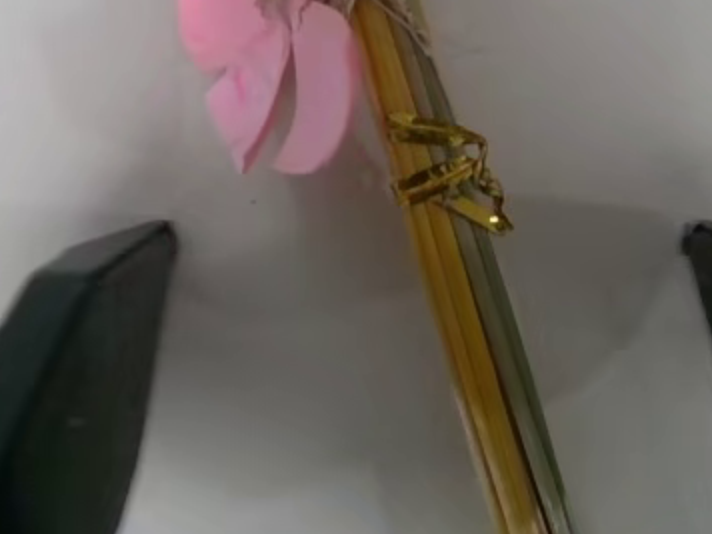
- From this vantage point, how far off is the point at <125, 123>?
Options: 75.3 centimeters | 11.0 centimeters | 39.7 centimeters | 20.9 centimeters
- 11.0 centimeters
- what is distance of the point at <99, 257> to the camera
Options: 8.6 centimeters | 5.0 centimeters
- 8.6 centimeters
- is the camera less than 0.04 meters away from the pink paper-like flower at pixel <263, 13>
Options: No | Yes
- No
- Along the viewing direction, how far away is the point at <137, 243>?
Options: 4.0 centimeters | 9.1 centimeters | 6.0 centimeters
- 9.1 centimeters
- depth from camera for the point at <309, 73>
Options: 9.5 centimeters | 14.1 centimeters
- 9.5 centimeters
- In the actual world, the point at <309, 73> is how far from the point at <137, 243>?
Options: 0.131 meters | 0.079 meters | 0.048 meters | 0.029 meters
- 0.029 meters
